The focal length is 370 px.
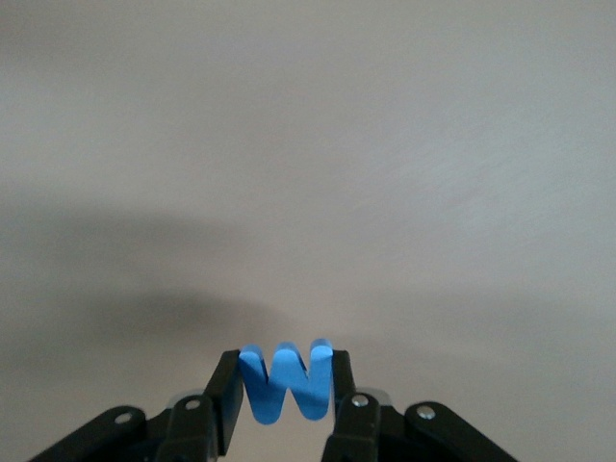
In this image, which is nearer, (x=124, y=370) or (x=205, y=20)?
(x=205, y=20)

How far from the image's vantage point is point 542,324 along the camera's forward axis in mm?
274

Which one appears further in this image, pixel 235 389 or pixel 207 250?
pixel 207 250

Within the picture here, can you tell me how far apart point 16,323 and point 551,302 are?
389 mm

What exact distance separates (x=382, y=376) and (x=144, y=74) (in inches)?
10.71

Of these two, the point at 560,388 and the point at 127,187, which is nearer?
the point at 127,187

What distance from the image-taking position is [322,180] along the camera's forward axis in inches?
10.25

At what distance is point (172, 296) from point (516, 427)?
0.275 meters

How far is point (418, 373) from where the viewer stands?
0.275 metres

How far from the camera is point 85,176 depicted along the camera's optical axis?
0.256m

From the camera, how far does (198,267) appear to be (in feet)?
0.865

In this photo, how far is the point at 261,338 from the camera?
0.885ft

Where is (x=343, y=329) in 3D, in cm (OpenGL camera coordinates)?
(2.4, -7.1, -27.0)

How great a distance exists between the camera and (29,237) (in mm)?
259

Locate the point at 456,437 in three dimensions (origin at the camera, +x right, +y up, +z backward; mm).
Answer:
(38, -53, -96)

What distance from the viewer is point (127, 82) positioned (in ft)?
0.825

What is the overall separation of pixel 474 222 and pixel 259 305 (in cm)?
16.5

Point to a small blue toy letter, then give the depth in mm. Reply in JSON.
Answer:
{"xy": [285, 382], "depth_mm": 150}
